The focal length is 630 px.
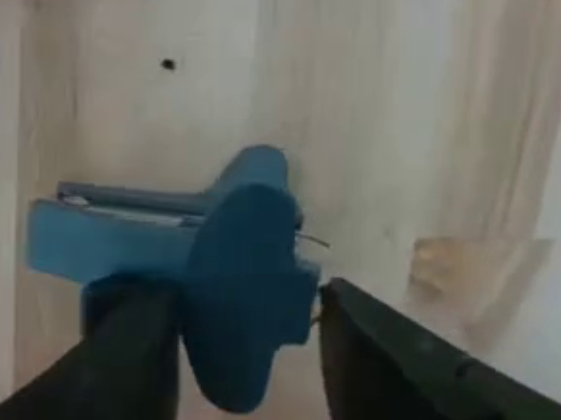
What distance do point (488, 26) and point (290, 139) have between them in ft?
0.169

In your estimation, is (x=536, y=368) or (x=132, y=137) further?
(x=536, y=368)

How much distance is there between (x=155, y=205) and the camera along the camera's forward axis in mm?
113

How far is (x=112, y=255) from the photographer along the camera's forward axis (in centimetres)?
10.0

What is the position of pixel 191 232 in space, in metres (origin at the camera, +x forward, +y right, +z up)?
(0.099, -0.014, -0.004)

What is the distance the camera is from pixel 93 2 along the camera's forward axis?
11.0cm

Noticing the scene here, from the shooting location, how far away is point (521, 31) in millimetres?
146

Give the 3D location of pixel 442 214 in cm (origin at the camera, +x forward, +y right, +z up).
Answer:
(15.0, 3.6, -0.1)

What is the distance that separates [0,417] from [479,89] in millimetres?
122

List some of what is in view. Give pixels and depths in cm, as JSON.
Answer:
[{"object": "stapler remover", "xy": [110, 236], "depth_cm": 10.1}]

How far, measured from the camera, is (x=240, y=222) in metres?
0.101

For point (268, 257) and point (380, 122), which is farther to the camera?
point (380, 122)

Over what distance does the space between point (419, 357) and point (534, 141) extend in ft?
0.307

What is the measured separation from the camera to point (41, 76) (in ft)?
0.360

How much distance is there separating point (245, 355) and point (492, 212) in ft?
0.256

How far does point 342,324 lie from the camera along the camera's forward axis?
9.2 centimetres

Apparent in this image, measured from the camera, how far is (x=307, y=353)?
0.475 feet

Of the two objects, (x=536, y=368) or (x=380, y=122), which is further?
(x=536, y=368)
